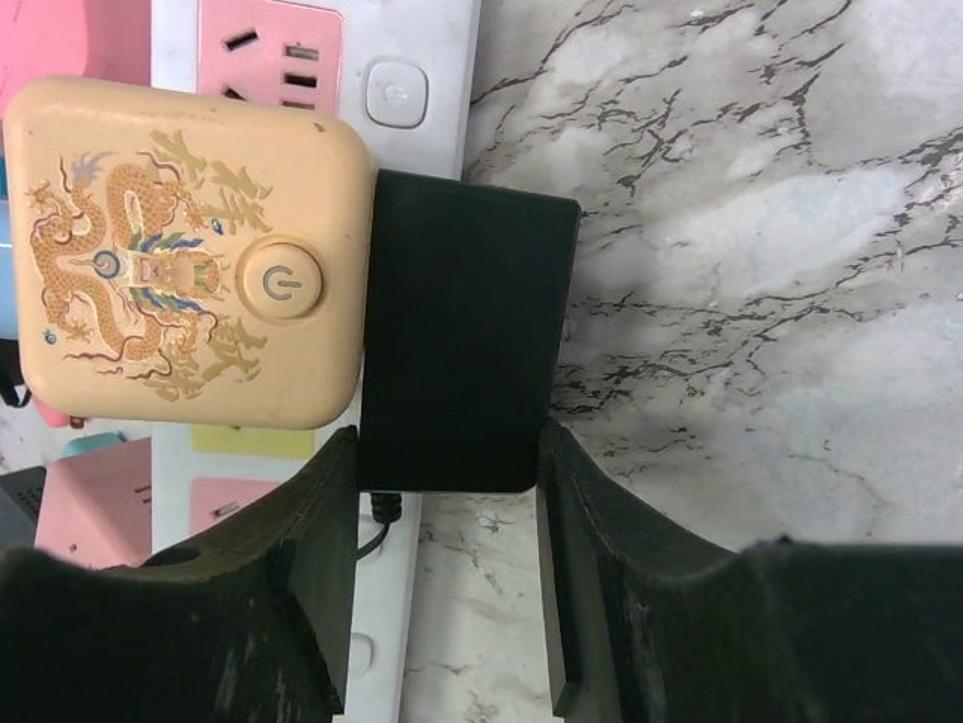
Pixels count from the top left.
[request] Quick one: depth of the black plug? No need to be exact. Don't use digits.
[reply] Thirteen centimetres
[request] how wide the beige dragon charger is? No need to be exact. Don't use digits.
[reply] Six centimetres
[request] Say how far the beige dragon charger at (188, 249) is from the black plug at (467, 302). No need to be exact. Don't use digits.
[reply] Six centimetres
